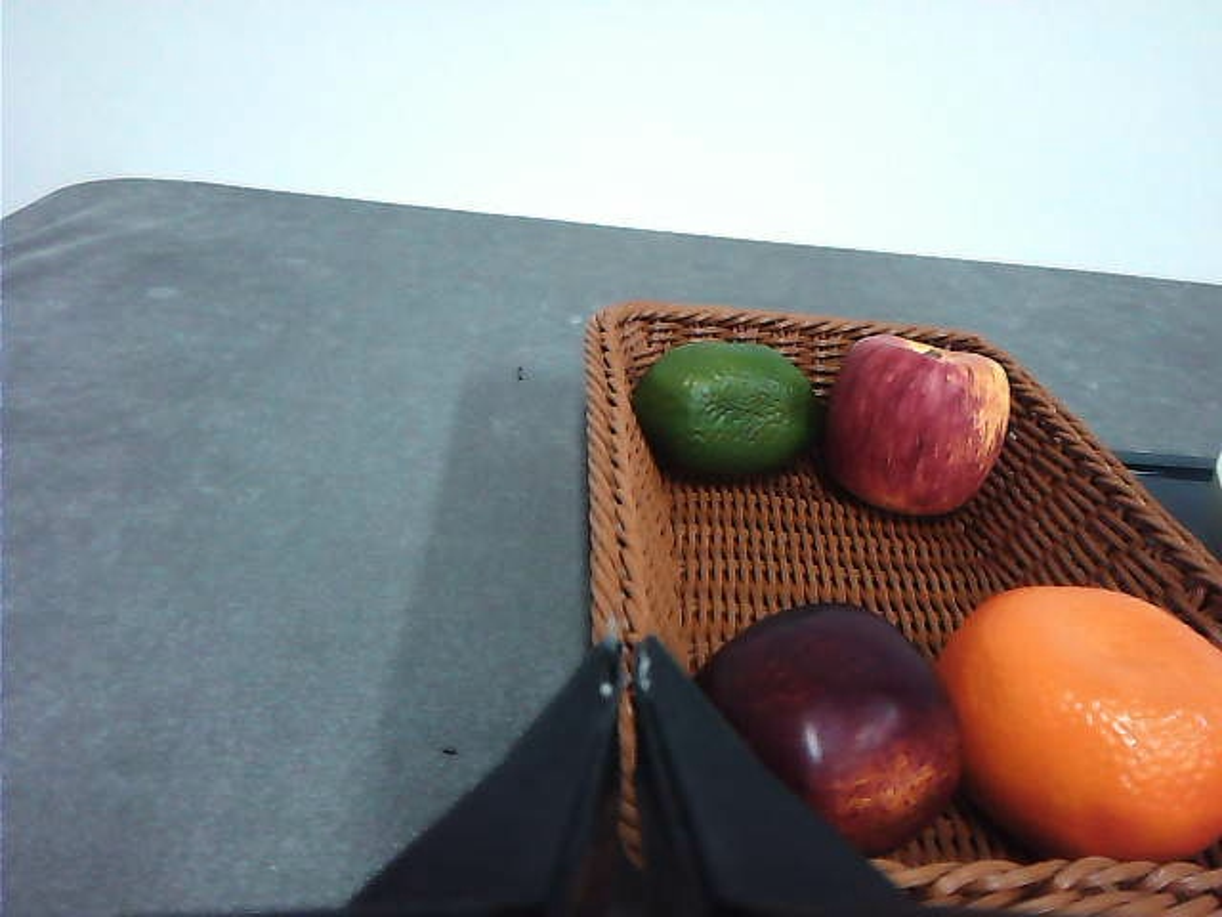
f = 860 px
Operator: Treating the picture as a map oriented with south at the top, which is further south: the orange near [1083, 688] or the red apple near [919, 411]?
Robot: The red apple
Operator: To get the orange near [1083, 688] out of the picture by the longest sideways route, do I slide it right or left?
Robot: Left
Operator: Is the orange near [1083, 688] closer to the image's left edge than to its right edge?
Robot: No
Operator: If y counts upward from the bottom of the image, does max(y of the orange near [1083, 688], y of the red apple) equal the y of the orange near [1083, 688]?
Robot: No
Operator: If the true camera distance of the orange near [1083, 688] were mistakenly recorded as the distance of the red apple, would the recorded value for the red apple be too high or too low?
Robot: Too low
